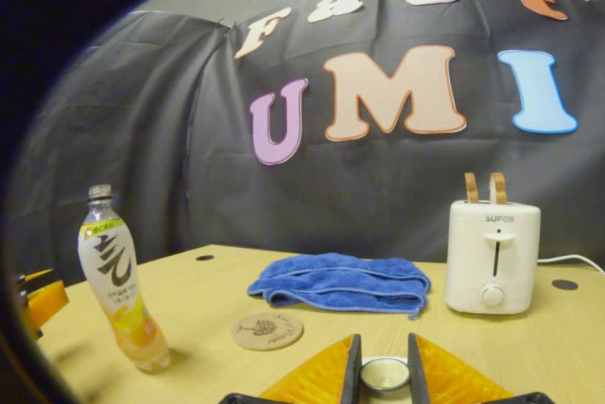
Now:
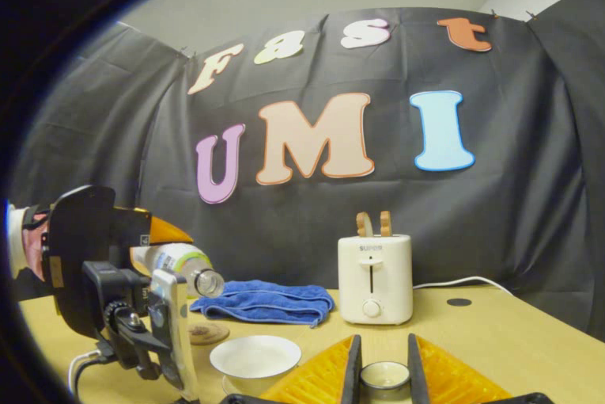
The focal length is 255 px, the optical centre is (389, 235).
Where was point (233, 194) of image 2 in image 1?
[297, 153]
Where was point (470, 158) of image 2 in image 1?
[573, 123]
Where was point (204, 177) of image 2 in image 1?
[261, 137]
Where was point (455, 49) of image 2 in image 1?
[533, 14]
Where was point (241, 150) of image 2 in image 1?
[305, 106]
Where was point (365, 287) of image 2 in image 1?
[487, 269]
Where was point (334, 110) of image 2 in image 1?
[414, 62]
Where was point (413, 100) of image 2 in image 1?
[501, 57]
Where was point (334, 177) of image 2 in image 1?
[419, 132]
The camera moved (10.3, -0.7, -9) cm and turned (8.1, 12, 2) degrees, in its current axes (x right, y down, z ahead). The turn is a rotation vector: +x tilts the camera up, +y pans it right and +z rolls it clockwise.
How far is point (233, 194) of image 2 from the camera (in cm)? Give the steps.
Match in image 1: (297, 153)
Lens distortion: too large to triangulate
Estimated depth ≈ 73.4 cm
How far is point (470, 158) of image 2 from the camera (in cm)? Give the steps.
Match in image 1: (573, 123)
Lens distortion: too large to triangulate
Estimated depth ≈ 67.3 cm
